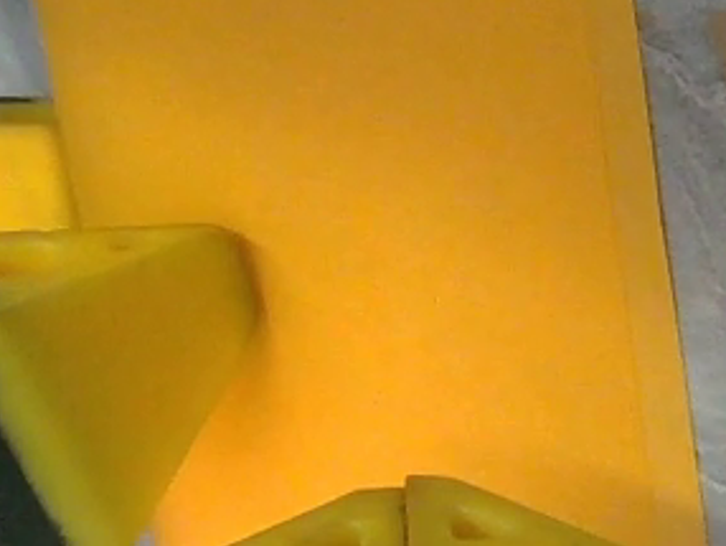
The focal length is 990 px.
> Estimate the distance from the camera to the paper at pixel (x=318, y=3).
The paper at pixel (x=318, y=3) sits about 12.1 centimetres away.
> I'd like the distance from the camera to pixel (x=689, y=67).
That's 10.0 centimetres.
> What's the range from the camera to pixel (x=407, y=366)?
Roughly 13.1 centimetres.
> In the actual world, pixel (x=130, y=237) is how far from pixel (x=407, y=366)?
They're about 3.9 centimetres apart.
> More than 7 centimetres between the camera and pixel (x=341, y=303)? Reply YES or NO.
YES.
